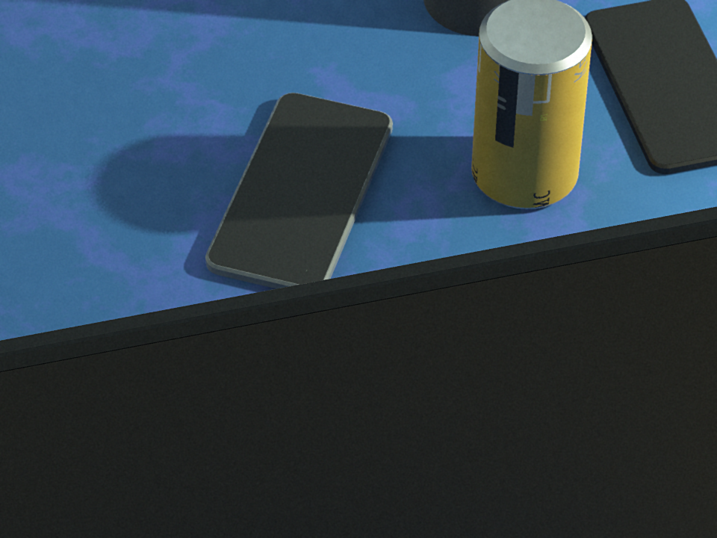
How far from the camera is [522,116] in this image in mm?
1536

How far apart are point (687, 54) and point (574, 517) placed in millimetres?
608

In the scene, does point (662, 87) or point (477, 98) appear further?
point (662, 87)

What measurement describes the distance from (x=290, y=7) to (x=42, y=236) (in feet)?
0.828

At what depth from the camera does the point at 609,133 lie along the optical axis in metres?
1.644

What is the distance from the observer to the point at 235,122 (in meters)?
1.648

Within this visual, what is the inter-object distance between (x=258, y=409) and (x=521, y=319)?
10.9 cm

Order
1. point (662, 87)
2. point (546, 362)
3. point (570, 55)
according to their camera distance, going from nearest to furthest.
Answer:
point (546, 362)
point (570, 55)
point (662, 87)

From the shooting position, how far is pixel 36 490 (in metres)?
1.028

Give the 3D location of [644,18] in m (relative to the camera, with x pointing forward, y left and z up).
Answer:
(1.703, -0.186, 0.163)

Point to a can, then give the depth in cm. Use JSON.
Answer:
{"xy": [530, 101], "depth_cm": 152.6}

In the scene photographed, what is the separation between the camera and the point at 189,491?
105.3 cm

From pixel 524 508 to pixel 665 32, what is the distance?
639mm

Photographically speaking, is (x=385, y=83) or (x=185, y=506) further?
(x=385, y=83)

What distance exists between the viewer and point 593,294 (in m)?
1.026

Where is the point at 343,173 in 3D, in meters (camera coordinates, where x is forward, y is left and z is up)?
(1.607, 0.009, 0.059)

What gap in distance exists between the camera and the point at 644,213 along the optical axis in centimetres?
159.8

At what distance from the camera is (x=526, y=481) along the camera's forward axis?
110.8cm
